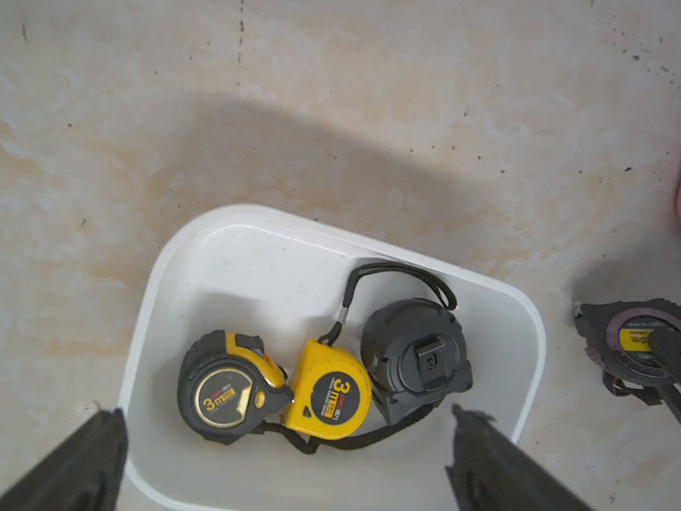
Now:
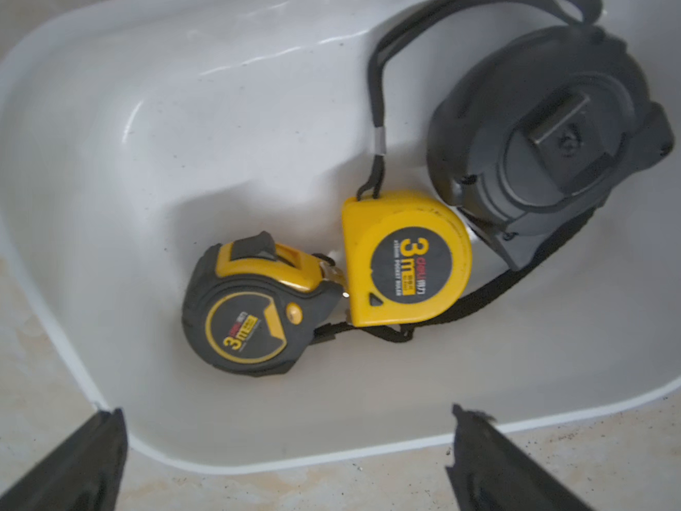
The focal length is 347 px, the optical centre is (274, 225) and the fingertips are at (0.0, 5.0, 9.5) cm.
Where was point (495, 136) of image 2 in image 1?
[402, 343]
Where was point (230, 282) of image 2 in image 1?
[232, 360]
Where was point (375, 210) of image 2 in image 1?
[329, 353]
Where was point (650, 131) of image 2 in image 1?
[464, 373]
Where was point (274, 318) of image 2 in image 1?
[246, 397]
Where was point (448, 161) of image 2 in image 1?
[376, 344]
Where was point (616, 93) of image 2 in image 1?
[454, 348]
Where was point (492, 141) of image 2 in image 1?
[400, 344]
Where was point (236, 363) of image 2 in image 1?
[202, 421]
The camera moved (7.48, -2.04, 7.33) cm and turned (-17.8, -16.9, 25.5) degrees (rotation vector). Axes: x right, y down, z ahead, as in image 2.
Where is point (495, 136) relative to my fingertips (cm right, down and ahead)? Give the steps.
In image 1: (402, 343)
Lens distortion: small, but non-square pixels can throw off triangulation
Estimated depth ≈ 11.2 cm
Right of the camera ≈ 7.1 cm
Down from the camera ≈ -2.7 cm
From the fingertips = (right, down, depth) − fingertips = (7.1, -2.7, 11.2) − (0.0, 5.0, 9.5) = (7.1, -7.7, 1.7) cm
Would closing now pinch that exact spot? no
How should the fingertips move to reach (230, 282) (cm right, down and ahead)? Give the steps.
In image 1: (232, 360)
Lens distortion: small
Corrected for the turn = (232, 360) rotated by (17.8, 16.9, -25.5) degrees = (369, 233)
Disparity in x = 369 − 230 = 139 px
Pixels from centre = 369 − 274 = 95 px
Depth = (focal length × move right − pixels from centre × move ahead) / disparity = (347 × 7.48 − 95 × 7.33) / 139 = (2595.56 − 696.35) / 139 = 1899.21 / 139 = 13.7 cm
Right of the camera ≈ -1.8 cm
Down from the camera ≈ 2.1 cm
From the fingertips = (right, down, depth) − fingertips = (-1.8, 2.1, 13.7) − (0.0, 5.0, 9.5) = (-1.8, -2.9, 4.2) cm
Would closing now pinch that exact spot? no
